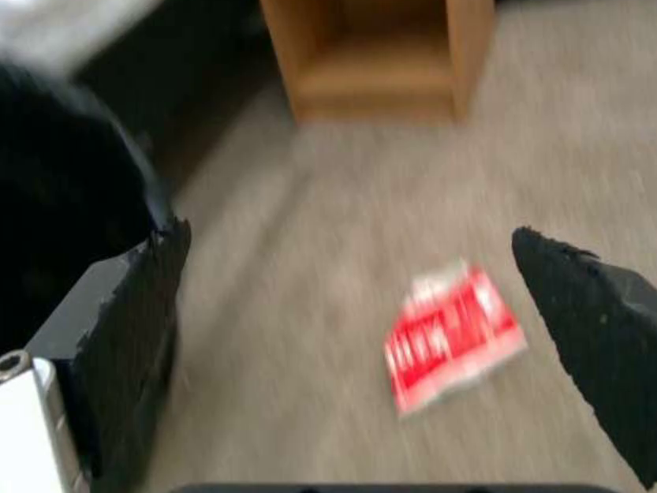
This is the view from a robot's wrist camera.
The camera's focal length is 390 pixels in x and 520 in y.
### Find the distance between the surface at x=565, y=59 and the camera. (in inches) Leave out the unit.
28.1

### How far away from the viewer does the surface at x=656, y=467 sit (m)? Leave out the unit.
0.076

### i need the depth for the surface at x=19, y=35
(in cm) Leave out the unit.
47.7

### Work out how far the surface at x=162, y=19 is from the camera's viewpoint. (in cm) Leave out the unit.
69.9

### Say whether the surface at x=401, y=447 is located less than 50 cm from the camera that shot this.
Yep.

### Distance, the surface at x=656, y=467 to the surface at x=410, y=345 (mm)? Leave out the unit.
399

